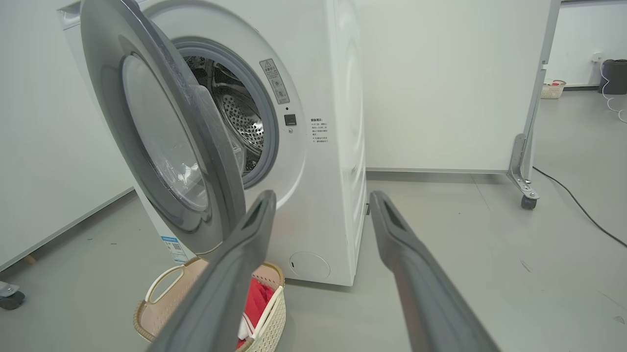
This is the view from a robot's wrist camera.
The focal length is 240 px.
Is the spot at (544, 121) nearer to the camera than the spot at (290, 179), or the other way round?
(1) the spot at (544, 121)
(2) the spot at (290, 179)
(2) the spot at (290, 179)
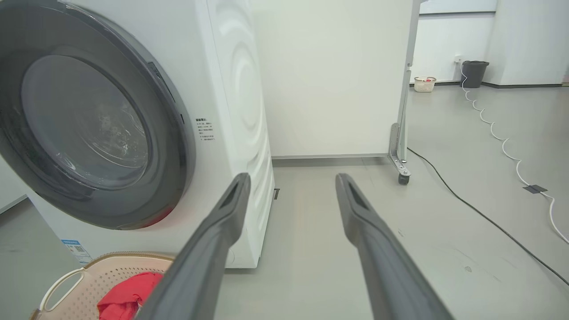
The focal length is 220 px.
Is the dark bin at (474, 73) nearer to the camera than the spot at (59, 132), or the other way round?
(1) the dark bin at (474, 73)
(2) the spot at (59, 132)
(2) the spot at (59, 132)
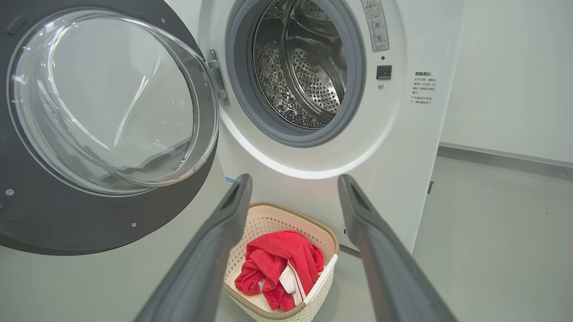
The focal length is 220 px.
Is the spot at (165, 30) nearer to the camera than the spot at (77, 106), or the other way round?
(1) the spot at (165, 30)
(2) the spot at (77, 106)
(2) the spot at (77, 106)
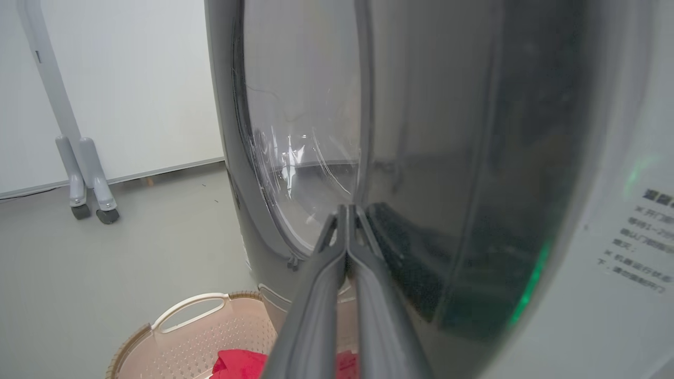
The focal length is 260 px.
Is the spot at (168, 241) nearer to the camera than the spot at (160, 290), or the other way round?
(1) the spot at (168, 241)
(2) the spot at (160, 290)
(2) the spot at (160, 290)
